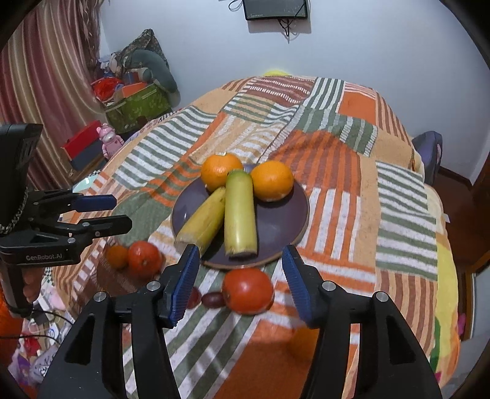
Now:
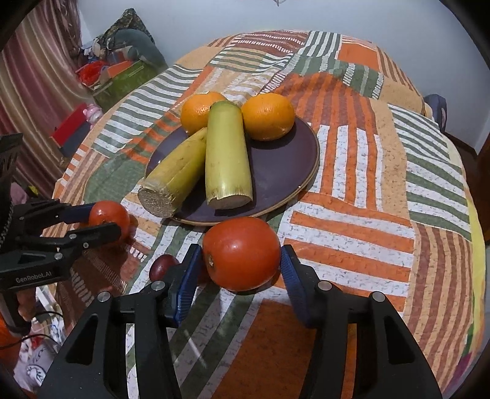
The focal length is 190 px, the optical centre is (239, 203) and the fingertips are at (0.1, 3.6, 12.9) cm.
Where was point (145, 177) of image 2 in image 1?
[173, 224]
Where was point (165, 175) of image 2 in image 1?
[196, 231]
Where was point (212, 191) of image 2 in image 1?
[230, 247]
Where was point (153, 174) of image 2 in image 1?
[186, 229]
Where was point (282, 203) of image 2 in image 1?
[277, 256]
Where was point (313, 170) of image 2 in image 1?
[302, 229]
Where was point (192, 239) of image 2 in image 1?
[211, 276]
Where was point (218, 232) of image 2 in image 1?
[232, 276]
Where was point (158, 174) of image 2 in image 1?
[191, 230]
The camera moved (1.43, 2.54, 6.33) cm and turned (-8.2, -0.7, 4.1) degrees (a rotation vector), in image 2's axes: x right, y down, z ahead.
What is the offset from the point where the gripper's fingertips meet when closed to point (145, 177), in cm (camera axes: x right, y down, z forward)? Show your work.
Match in image 1: (173, 224)
Lens distortion: too large to triangulate
Depth by eye ≈ 18.8 cm
Right of the camera ≈ -10.3 cm
Down from the camera ≈ -2.9 cm
Offset = (right, down, depth) - fingertips = (-10.3, -2.9, 18.8) - (0.1, 3.6, 12.9) = (-10.4, -6.5, 5.9) cm
Between the fingers? no
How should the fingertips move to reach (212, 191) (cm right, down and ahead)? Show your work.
Match in image 1: (230, 247)
Lens distortion: small
Without the rotation = (230, 247) rotated by (8.2, 0.7, -4.1) degrees = (235, 220)
Parallax in y = 220 - 191 = 29 px
Pixels from centre = 220 - 203 = 17 px
Depth = (focal length × move down - pixels from centre × move ahead) / parallax = (190 × 2.54 - 17 × 6.33) / 29 = (482.6 - 107.61) / 29 = 374.99 / 29 = 12.9 cm
Right of the camera = (x - centre x) × depth / focal length = (212 - 239) × 12.9 / 190 = -1.8 cm
Down from the camera = (y - centre y) × depth / focal length = (191 - 203) × 12.9 / 190 = -0.8 cm
Offset = (right, down, depth) - fingertips = (-1.8, -0.8, 12.9) - (0.1, 3.6, 12.9) = (-1.9, -4.4, 0.0) cm
Between the fingers? no
